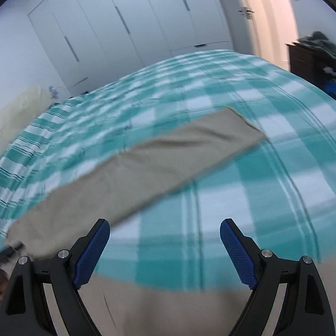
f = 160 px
Prompt: Along the viewing direction, how far away is the spot at pixel column 164, row 79 in millimetres?
Response: 732 mm.

Prompt: I'd like the distance from the camera to the spot at pixel column 93, row 158. (in millimetres)
Response: 436 mm.

Prompt: Let me know the depth of the spot at pixel column 61, row 208. (in millimetres)
Response: 331 mm.

Prompt: How much farther into the scene does the spot at pixel column 95, row 156 lie than the spot at pixel column 124, row 309 in millimetres?
Response: 304 mm.

Prompt: Is the spot at pixel column 85, row 209 less than 460 mm away from where the picture was taken?
Response: Yes.

Prompt: From the viewpoint of this shot, is the spot at pixel column 66, row 127 under 1900 mm away?
Response: Yes.

Prompt: Next, the distance between the spot at pixel column 164, row 79 and the spot at pixel column 85, row 209. (in millimetres)
Response: 714 mm.

